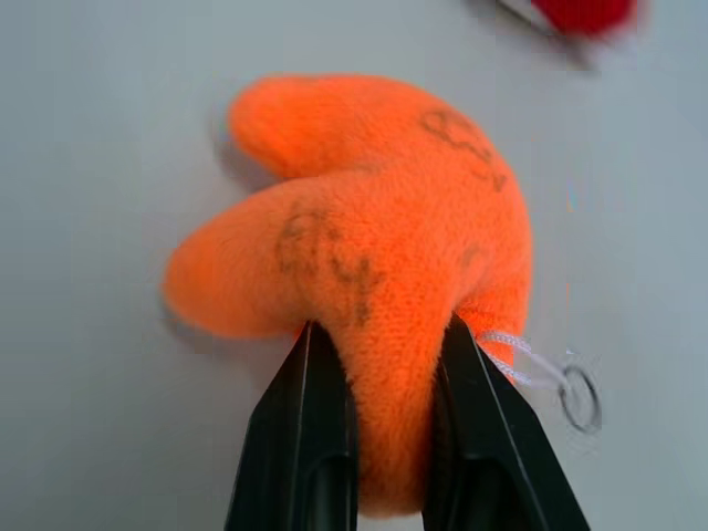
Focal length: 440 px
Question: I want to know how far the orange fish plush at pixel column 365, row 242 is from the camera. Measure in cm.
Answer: 7.0 cm.

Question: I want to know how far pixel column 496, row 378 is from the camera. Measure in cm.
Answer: 6.3 cm.

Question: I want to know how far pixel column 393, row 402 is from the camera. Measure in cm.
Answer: 6.3 cm.

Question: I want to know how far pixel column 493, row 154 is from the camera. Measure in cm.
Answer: 10.3 cm.

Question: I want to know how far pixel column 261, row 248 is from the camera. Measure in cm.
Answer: 8.3 cm.

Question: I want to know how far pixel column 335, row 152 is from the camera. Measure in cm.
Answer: 10.7 cm.

